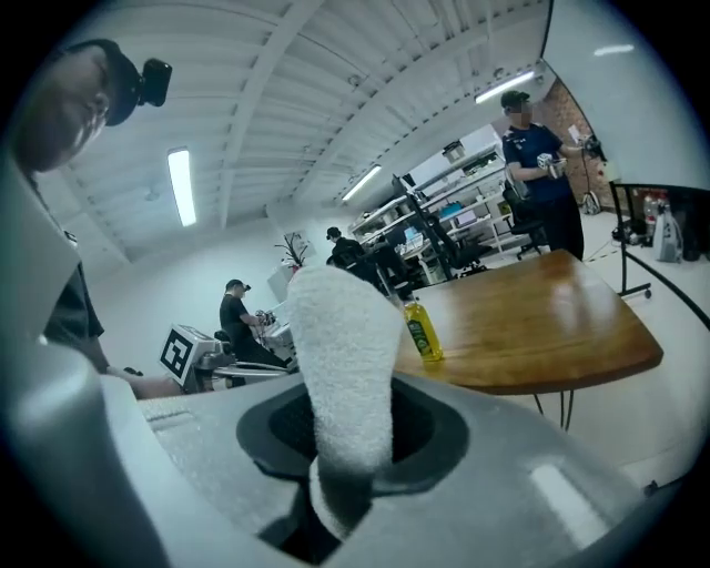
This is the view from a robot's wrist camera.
Give me the depth of the yellow bottle @ (422, 330). Roughly is fine.

approximately 1 foot

How far does the camera sit from the spot at (386, 139)? Roughly is fine.

approximately 9 feet

Tell me if the spot at (445, 169) is nearer to the camera than 17 feet.

yes

